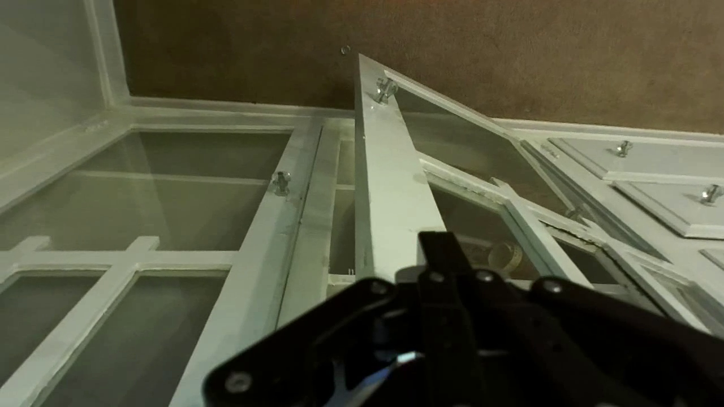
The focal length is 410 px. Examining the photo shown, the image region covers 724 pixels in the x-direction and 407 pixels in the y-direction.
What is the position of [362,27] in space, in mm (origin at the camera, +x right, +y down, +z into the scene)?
(-6, -433, 1005)

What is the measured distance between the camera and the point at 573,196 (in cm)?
75.9

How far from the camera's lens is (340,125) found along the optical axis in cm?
99.4

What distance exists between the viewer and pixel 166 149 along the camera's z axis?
0.87 metres

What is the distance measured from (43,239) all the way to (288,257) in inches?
11.98

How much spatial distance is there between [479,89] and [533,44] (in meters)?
0.16

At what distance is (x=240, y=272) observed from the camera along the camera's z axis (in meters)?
0.44

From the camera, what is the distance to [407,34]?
1.01 meters

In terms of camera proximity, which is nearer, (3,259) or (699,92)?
(3,259)

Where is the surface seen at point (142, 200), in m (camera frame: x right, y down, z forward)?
(-0.351, -0.010, 0.657)

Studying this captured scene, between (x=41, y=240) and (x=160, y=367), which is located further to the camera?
(x=41, y=240)

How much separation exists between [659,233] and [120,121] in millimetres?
1098

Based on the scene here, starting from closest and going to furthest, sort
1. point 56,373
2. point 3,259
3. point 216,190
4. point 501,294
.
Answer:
point 501,294
point 56,373
point 3,259
point 216,190

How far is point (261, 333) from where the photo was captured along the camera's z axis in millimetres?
368

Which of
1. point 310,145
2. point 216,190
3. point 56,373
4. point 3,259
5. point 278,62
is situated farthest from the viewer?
point 278,62

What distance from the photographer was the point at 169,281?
0.45 m

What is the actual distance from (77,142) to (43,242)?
42.1 centimetres

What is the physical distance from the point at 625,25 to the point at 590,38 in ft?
0.27

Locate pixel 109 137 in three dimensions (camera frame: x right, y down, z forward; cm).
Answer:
(-54.0, -14.8, 87.9)

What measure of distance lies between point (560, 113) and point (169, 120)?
100.1 cm

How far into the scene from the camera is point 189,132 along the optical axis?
38.08 inches

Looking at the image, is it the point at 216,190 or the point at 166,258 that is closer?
the point at 166,258

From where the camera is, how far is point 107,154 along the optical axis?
822mm
